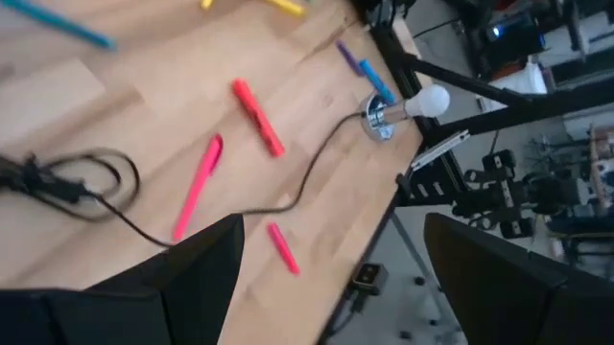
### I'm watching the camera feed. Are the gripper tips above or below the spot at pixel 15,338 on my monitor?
Above.

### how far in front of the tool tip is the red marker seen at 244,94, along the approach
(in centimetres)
34.6 centimetres.

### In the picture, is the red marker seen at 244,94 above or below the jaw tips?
Above.

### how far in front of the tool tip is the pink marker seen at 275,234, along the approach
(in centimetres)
28.8 centimetres.

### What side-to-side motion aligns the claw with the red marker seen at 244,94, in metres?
0.102 metres to the left.

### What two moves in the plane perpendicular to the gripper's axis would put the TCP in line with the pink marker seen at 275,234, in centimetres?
5.9 centimetres to the left; 17.3 centimetres down.

